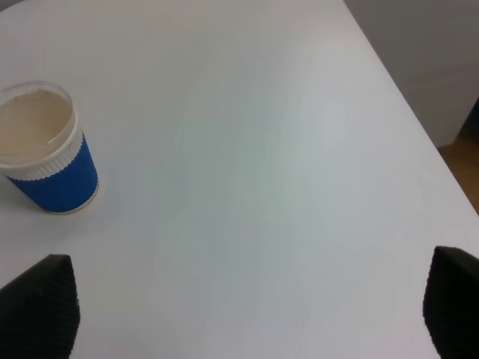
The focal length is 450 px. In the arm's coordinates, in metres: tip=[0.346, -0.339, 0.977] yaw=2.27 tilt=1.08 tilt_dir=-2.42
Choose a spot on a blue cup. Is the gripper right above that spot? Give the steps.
Blue cup: pixel (54, 170)
Where the gripper would land: below the picture
Offset right in the picture ≈ -0.152 m
Offset up in the picture ≈ 0.178 m
Picture right, in the arm's axes = (cos(yaw), sin(yaw)) = (cos(2.27), sin(2.27)) = (-0.644, 0.765)
Picture up, in the arm's axes = (-sin(yaw), cos(yaw)) = (-0.765, -0.644)
Move = offset right × picture right + offset up × picture up = -0.152 × (-0.644, 0.765) + 0.178 × (-0.765, -0.644) = (-0.038, -0.231) m
New position = tip + move = (0.346, -0.339) + (-0.038, -0.231) = (0.308, -0.570) m
Distance to move = √((-0.038)² + (-0.231)²) = 0.234 m
Lined up (within 0.02 m)? 0.234 ≥ 0.02, so no
